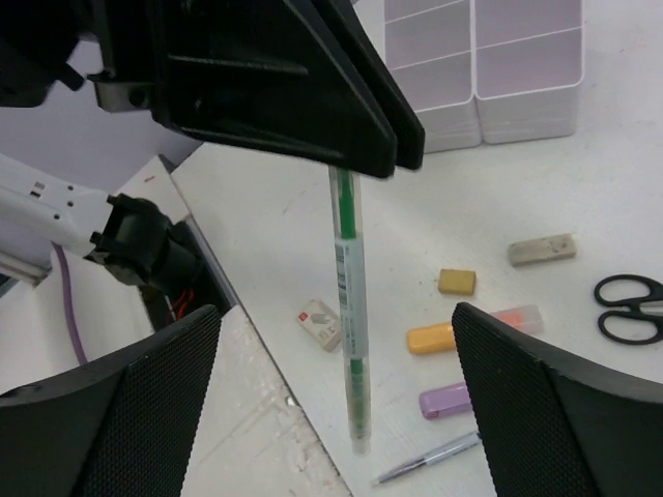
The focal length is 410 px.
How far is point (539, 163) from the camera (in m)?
0.420
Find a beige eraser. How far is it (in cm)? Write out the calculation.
Pixel: (457, 282)
Edge pixels: (439, 281), (475, 283)
Size in the image = sqrt((475 - 439)^2 + (283 - 281)^2) = 36 px
True size: about 3.3 cm
Distance = focal length * true size / size in the image = 410 * 3.3 / 36 = 37.6 cm
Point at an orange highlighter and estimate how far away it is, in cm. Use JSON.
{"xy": [429, 339], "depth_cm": 37.0}
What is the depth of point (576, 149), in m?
0.409
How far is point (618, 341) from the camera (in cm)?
31.7
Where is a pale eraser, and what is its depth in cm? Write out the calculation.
Pixel: (316, 318)
Edge pixels: (312, 335), (334, 313)
Size in the image = sqrt((334 - 312)^2 + (335 - 313)^2) = 31 px
True size: about 3.2 cm
Distance = focal length * true size / size in the image = 410 * 3.2 / 31 = 42.3 cm
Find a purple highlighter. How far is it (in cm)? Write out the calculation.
Pixel: (440, 403)
Edge pixels: (441, 388), (448, 415)
Size in the image = sqrt((448 - 441)^2 + (415 - 388)^2) = 28 px
True size: about 2.2 cm
Distance = focal length * true size / size in the image = 410 * 2.2 / 28 = 32.2 cm
